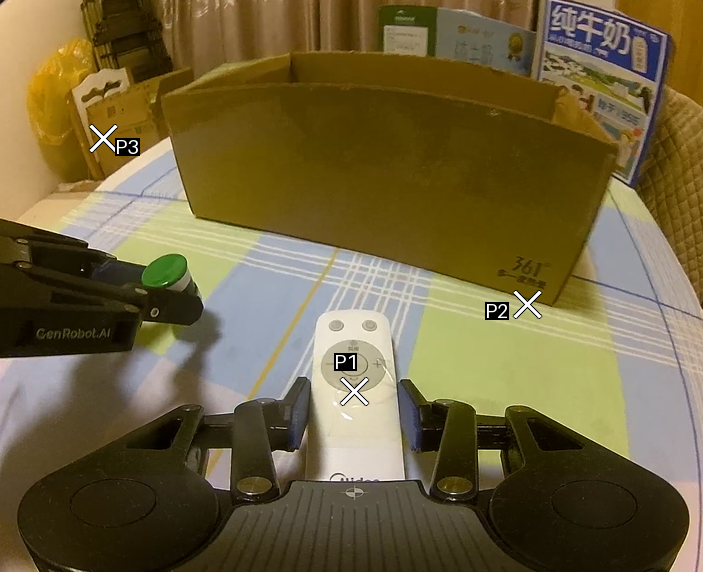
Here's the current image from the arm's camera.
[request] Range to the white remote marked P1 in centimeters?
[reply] 14
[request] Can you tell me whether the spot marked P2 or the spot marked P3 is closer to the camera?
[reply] spot marked P2
